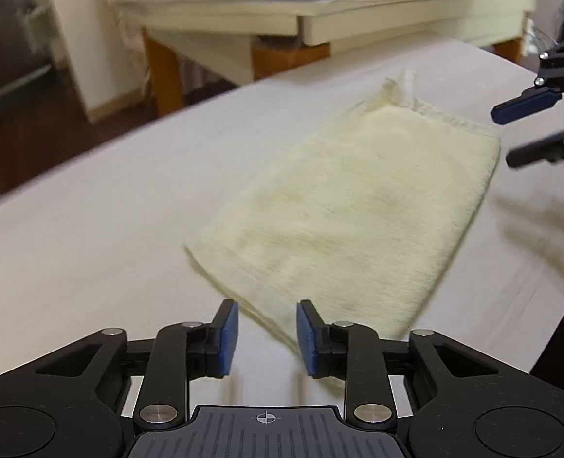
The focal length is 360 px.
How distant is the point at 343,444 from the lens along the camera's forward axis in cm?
5.1

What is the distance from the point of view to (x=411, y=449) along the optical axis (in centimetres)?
4.9

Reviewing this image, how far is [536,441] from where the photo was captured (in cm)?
4.3

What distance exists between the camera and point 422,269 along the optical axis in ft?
0.701

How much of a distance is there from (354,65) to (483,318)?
360mm

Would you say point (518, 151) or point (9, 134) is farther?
point (9, 134)

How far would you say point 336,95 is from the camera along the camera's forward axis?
0.373 meters

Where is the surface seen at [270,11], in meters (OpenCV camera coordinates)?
(-0.012, -0.263, 0.385)

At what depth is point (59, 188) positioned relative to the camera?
29.5 cm

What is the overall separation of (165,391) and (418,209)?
0.718 feet

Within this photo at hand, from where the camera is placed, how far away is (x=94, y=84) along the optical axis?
1.567 m

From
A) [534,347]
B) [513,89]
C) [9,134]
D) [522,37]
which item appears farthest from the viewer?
[9,134]

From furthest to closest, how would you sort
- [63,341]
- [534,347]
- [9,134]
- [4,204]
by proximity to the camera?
[9,134]
[4,204]
[63,341]
[534,347]

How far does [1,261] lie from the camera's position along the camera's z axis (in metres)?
0.234

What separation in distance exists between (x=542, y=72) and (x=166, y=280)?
1.062 feet

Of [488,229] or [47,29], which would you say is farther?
[47,29]

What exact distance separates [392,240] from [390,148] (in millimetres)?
95

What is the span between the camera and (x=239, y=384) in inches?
6.78

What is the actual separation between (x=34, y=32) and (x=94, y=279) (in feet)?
9.001

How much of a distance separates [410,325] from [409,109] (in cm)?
23.4

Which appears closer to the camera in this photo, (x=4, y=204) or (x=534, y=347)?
(x=534, y=347)

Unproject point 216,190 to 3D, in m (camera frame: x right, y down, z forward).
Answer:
(-0.050, -0.029, 0.275)

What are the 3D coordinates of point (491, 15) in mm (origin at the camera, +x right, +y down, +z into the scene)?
(489, -484, 628)
